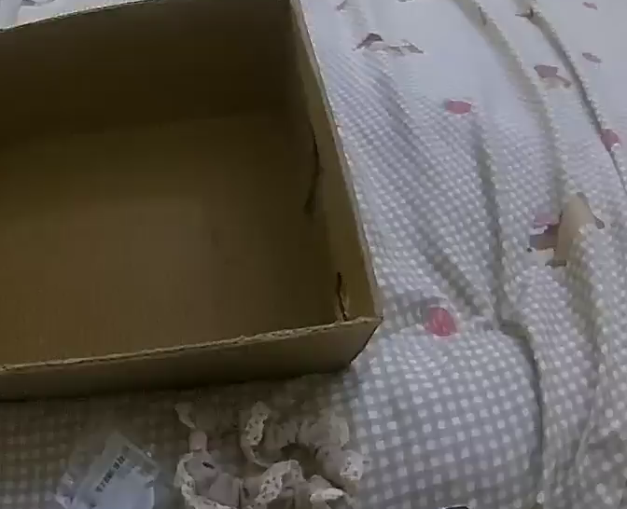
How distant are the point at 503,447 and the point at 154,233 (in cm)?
21.9

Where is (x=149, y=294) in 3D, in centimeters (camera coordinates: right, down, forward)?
(-8.9, 2.1, 30.3)

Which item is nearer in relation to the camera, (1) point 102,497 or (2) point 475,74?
(1) point 102,497

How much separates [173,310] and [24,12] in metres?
0.673

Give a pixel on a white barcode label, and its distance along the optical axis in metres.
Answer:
(116, 482), 0.217 metres

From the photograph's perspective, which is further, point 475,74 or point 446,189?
point 475,74

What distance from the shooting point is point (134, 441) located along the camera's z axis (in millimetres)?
234

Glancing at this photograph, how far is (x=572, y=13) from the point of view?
670mm

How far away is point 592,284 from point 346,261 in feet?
0.465

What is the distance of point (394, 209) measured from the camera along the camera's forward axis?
36.9cm

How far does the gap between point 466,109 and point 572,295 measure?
19.1 cm

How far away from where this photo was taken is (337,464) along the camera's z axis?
0.209m

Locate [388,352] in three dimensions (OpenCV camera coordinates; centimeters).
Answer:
(3.7, 4.7, 27.7)

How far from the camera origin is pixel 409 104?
0.439m

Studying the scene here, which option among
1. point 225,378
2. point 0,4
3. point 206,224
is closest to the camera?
point 225,378

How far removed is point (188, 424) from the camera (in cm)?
22.4

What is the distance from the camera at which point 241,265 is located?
316 mm

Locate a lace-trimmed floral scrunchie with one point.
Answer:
(259, 462)

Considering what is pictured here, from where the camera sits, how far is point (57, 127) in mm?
336
